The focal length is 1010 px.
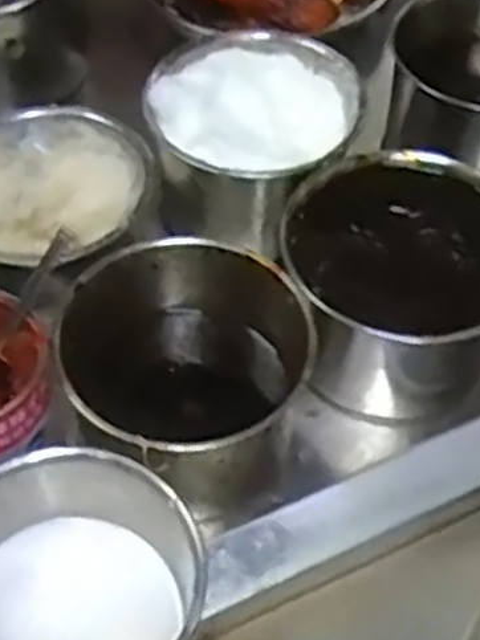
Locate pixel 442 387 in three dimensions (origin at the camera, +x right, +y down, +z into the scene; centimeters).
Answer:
(12.9, 4.3, 67.6)

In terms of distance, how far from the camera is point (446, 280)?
2.079 ft

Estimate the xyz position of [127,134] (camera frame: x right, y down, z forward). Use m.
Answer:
(-0.088, -0.146, 0.782)

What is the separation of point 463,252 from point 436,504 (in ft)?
0.520

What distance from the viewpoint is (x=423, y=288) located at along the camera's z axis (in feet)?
2.074

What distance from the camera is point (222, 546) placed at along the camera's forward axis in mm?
630

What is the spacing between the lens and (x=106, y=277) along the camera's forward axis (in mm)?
627

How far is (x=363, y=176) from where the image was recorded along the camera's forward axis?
683 millimetres

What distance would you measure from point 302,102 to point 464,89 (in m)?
0.143

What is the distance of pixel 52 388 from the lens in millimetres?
572

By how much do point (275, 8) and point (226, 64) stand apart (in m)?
0.134

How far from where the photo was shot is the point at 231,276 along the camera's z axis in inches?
25.34

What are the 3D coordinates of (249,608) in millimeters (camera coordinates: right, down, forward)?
(5, 178, 638)

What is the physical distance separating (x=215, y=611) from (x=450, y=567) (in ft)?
0.495

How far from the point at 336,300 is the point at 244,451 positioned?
0.357 feet

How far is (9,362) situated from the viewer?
1.902ft

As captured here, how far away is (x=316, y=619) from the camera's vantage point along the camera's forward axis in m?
0.638
